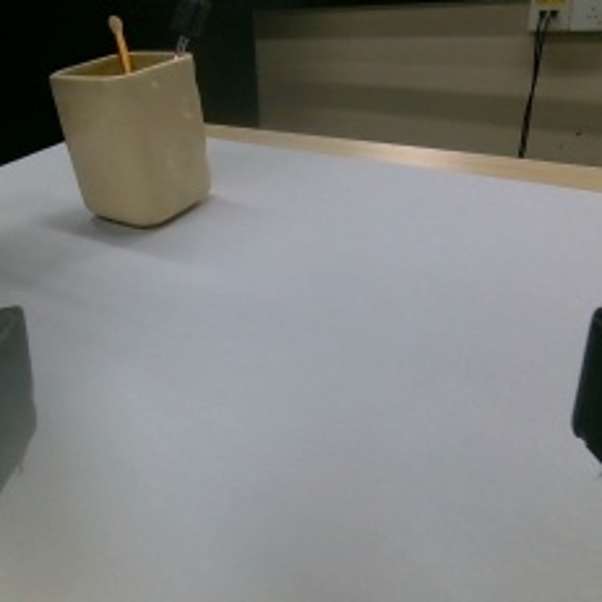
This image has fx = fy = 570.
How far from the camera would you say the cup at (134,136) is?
Roughly 38.0 centimeters
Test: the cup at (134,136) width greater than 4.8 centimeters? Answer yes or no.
Yes
